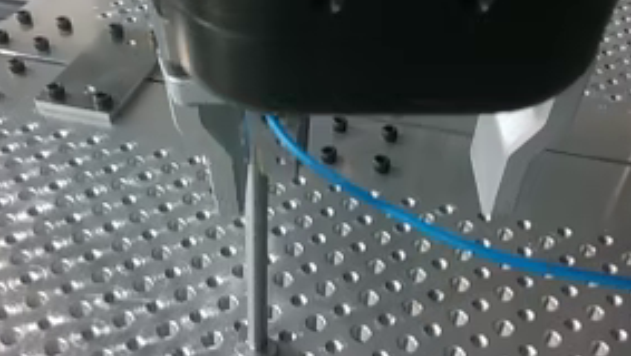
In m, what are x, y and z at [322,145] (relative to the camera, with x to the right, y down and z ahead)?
(0.004, -0.019, 0.392)

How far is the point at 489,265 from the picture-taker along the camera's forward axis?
0.327 metres

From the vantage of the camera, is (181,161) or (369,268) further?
(181,161)

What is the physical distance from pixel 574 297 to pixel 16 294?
25.2 centimetres

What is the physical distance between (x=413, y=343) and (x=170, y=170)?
164mm

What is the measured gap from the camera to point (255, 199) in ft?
0.736

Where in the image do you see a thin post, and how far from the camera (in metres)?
(255, 256), 0.243 metres

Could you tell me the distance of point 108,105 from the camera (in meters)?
0.401

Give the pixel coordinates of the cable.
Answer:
[458, 241]

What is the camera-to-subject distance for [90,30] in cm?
47.8

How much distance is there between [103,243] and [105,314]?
43 mm

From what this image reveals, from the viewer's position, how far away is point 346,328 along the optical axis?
0.966ft

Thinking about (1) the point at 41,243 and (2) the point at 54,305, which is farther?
(1) the point at 41,243

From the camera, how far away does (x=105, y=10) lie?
1.650ft

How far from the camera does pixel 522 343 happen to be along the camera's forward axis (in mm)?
294

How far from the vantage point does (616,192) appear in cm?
37.3

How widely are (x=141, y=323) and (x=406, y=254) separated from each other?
0.127m

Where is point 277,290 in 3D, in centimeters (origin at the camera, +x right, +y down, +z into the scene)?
(-1.7, 5.1, 30.9)

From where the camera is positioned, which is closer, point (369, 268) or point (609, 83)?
point (369, 268)
